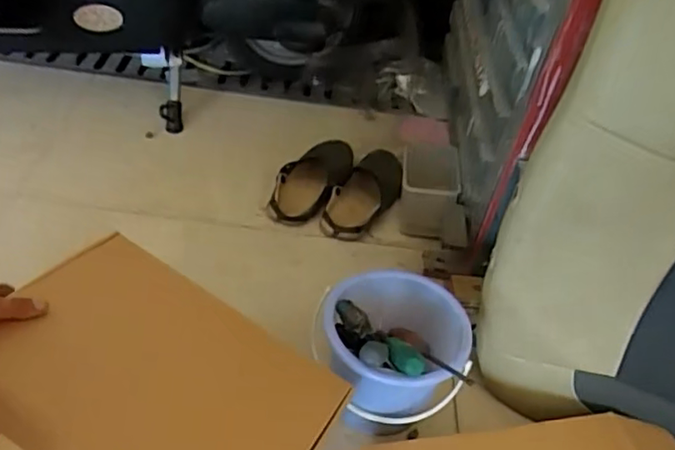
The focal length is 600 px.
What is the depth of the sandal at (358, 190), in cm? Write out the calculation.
Edges: (397, 156), (331, 236)
Real size ≈ 20.2 cm
Size in pixels = sqrt((397 - 331)^2 + (236 - 156)^2) = 104 px
Depth = focal length * real size / size in pixels = 600 * 20.2 / 104 = 116.5 cm
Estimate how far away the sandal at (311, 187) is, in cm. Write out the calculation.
Edges: (340, 140), (278, 221)
Real size ≈ 20.1 cm
Size in pixels = sqrt((340 - 278)^2 + (221 - 140)^2) = 102 px
Depth = focal length * real size / size in pixels = 600 * 20.1 / 102 = 118.2 cm
